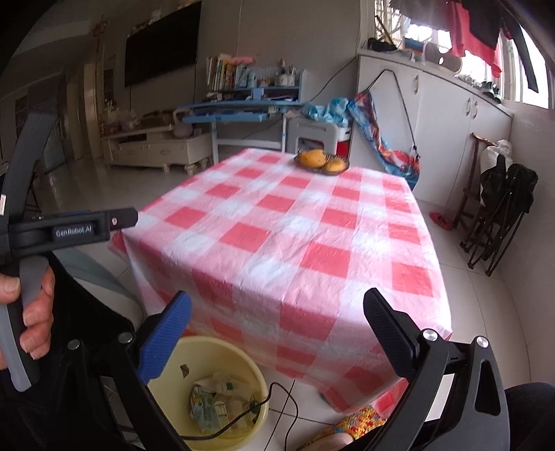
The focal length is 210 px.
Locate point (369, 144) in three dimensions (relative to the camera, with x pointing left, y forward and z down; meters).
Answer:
(-0.568, 1.160, -0.545)

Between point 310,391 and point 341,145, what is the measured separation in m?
1.279

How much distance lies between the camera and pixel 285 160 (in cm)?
57.1

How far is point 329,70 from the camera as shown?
114.3 cm

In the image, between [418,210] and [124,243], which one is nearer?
[124,243]

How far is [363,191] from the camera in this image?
1.416 ft

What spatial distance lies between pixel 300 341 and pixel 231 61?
178.1 centimetres

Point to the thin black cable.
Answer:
(295,403)

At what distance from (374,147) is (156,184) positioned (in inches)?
62.88

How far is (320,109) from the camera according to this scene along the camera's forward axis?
1133 millimetres

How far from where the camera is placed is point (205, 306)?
282mm

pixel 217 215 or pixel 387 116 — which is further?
pixel 387 116

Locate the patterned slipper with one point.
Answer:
(350, 430)

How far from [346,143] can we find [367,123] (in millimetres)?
206

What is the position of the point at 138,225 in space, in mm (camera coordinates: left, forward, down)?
(224, 292, -12)

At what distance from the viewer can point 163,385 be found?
0.290 m

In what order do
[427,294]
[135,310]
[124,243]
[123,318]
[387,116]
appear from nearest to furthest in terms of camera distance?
[427,294]
[124,243]
[123,318]
[135,310]
[387,116]

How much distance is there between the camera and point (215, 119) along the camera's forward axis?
3.573ft

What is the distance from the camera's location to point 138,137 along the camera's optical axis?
1.688 metres
